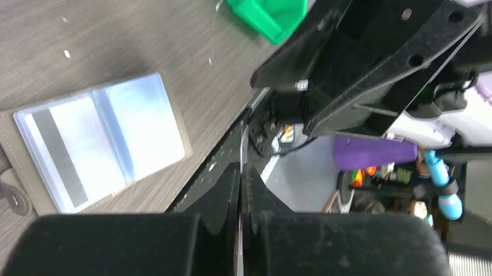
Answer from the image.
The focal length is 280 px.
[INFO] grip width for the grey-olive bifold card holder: 9.9 cm
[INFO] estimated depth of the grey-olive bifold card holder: 24.7 cm
